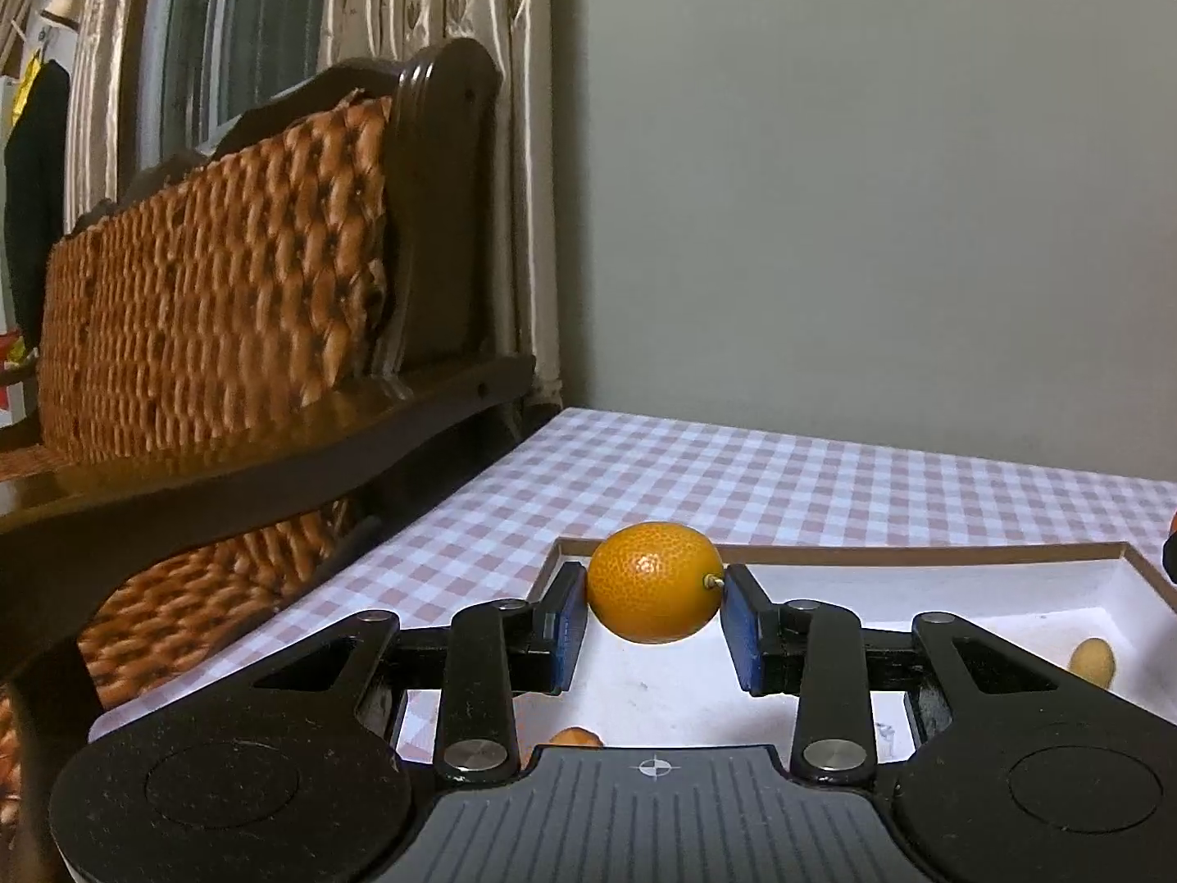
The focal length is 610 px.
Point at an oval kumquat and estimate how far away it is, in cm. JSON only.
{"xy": [654, 582], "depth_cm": 13.6}
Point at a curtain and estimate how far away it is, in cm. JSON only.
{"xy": [443, 29], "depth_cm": 54.3}
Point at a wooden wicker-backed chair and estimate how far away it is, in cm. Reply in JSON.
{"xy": [246, 324], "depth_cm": 56.2}
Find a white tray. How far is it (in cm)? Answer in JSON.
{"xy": [1148, 586], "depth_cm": 24.3}
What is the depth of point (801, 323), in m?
0.58
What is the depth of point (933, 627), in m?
0.09
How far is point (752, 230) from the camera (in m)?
0.57
